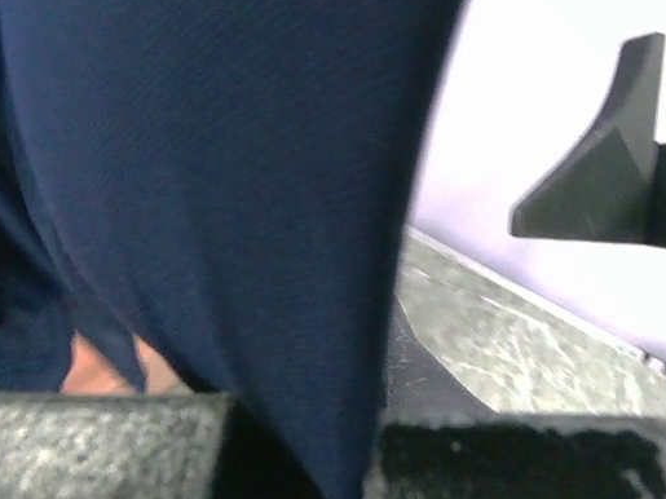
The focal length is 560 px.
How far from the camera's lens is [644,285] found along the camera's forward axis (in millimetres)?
716

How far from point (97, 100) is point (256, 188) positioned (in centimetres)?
3.3

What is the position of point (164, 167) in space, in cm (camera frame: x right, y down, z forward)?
(-2.1, -1.0, 7.2)

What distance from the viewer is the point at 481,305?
0.79 metres

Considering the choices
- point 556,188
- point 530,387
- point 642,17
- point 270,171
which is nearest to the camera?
point 270,171

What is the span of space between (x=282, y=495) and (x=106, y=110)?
55 mm

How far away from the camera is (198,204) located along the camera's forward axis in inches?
2.74

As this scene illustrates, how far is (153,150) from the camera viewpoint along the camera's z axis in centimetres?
7.3

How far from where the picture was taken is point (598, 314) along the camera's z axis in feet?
2.60

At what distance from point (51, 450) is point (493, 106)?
764 mm

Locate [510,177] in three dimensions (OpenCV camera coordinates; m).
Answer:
(0.253, -0.102, 0.770)

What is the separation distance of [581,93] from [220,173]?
2.234ft

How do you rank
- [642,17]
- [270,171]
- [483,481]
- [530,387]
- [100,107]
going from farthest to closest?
[530,387] → [642,17] → [100,107] → [270,171] → [483,481]

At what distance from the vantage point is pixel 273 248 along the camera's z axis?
0.06 meters

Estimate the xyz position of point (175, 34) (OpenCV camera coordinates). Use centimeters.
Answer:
(-1.7, -2.4, 6.3)

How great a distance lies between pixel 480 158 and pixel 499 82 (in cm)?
11.8

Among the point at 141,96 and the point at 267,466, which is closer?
the point at 267,466

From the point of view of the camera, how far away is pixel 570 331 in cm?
75.4

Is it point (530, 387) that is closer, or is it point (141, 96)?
point (141, 96)

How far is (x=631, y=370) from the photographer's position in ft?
2.33

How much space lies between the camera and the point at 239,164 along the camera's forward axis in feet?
0.20

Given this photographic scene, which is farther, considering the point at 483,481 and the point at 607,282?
the point at 607,282
